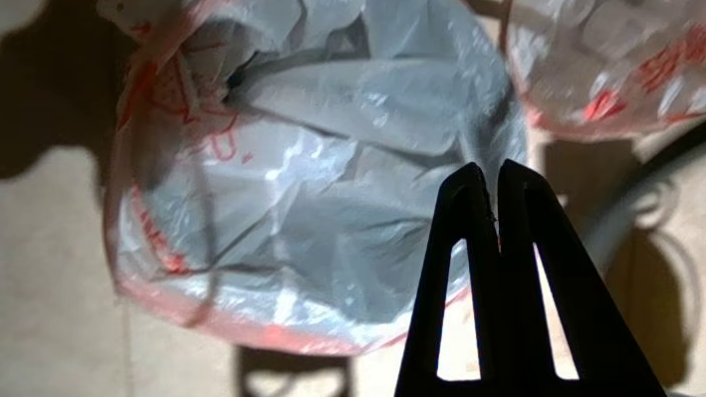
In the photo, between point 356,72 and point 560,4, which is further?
point 560,4

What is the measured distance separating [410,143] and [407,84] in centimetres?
4.4

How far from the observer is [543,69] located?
2.250 ft

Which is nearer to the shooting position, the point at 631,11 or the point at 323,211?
the point at 323,211

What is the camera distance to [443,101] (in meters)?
0.45

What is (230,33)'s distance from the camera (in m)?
0.41

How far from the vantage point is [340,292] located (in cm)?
46.1

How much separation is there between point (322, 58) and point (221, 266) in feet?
0.52

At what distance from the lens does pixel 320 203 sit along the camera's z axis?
507mm

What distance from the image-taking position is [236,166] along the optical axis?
0.47 m

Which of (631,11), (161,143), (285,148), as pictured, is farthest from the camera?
(631,11)

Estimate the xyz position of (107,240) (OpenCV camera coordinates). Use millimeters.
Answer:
(-148, 25, 408)

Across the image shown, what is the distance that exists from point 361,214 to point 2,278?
399mm

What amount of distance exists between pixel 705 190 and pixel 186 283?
69.5 cm

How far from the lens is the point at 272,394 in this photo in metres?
0.75

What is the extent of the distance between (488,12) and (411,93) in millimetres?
322

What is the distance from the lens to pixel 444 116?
1.491ft

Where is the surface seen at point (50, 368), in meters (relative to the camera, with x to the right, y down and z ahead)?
(-0.310, 0.175, 0.697)

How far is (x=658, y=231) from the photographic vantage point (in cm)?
80.9

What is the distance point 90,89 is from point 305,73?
0.989ft

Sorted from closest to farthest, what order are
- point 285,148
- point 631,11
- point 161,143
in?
point 161,143 < point 285,148 < point 631,11

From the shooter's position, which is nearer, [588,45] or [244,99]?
[244,99]

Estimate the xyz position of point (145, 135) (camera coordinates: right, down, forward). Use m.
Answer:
(-0.122, -0.037, 0.399)
